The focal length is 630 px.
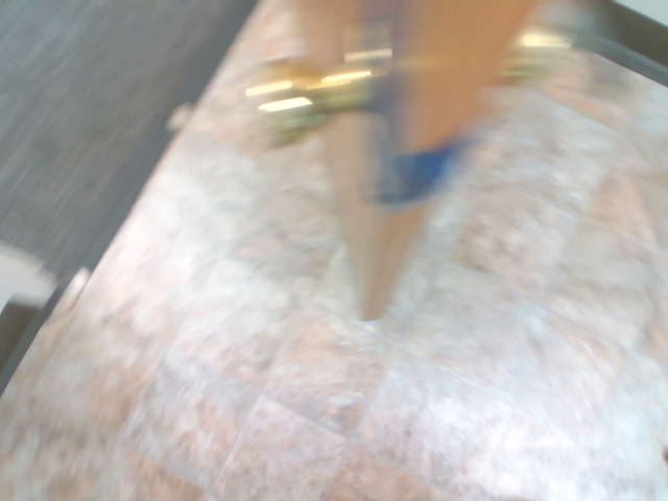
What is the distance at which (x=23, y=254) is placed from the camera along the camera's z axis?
3.986 ft

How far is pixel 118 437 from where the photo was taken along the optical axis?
1.160 m

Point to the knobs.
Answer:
[304,88]

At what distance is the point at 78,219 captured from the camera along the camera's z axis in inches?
48.12

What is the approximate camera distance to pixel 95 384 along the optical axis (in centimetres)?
117.6

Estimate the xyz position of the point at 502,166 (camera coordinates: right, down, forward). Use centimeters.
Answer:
(33.0, -15.4, 125.4)

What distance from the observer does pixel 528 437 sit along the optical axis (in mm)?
1165

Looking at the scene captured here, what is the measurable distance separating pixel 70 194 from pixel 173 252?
231 millimetres

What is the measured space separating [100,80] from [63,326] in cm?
48.4

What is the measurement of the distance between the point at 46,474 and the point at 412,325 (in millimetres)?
719

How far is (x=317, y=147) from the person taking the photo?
4.074ft

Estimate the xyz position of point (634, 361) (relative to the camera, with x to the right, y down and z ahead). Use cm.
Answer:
(56.0, 22.0, 119.8)

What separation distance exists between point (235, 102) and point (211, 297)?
387 millimetres

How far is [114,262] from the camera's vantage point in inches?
47.58

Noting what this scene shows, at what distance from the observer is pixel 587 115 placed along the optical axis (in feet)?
4.199
